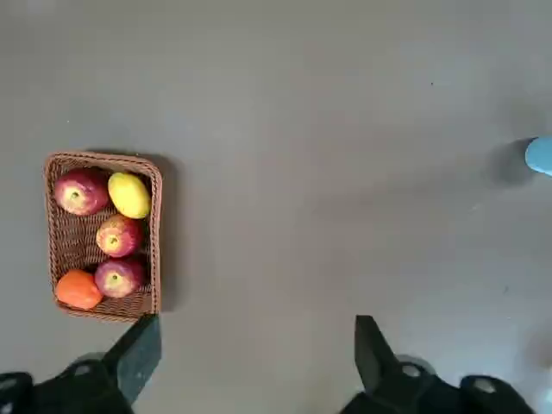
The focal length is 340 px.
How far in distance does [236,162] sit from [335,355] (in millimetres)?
423

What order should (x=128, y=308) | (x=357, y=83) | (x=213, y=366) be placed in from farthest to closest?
(x=213, y=366) > (x=128, y=308) > (x=357, y=83)

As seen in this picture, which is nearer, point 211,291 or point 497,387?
point 497,387

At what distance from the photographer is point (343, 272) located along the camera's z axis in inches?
24.55

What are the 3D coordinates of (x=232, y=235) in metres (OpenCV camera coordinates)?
(-0.083, 0.044, 0.619)

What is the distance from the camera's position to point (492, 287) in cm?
61.5

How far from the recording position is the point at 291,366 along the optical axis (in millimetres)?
673

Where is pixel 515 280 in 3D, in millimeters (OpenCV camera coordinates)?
(437, 127, 610)

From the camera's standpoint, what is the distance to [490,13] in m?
0.517

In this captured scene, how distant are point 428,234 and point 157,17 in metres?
0.591

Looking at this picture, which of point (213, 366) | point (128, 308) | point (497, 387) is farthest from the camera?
point (213, 366)

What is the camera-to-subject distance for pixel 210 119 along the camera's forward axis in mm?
574

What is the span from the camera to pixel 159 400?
0.707m

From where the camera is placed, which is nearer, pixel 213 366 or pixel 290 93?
pixel 290 93

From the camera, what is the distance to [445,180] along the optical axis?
0.577m

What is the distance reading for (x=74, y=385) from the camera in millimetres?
92

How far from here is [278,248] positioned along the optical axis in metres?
0.620

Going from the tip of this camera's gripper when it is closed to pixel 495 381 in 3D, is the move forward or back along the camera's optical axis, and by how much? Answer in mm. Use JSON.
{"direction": "back", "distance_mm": 65}

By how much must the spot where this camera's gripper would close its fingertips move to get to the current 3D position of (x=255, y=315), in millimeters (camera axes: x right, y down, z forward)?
(-34, 151, 496)

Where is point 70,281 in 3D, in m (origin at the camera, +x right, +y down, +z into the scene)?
(-0.363, 0.122, 0.581)

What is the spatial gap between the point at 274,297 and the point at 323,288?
9.6 centimetres

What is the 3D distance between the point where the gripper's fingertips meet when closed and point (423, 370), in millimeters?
79

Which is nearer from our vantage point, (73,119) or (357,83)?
(357,83)

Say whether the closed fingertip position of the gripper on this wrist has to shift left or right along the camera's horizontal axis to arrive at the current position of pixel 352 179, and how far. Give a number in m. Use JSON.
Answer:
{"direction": "right", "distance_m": 0.139}

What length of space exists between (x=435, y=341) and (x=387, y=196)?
30.7 cm

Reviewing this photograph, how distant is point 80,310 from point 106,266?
0.118 metres

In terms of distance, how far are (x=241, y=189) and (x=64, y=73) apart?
0.363m
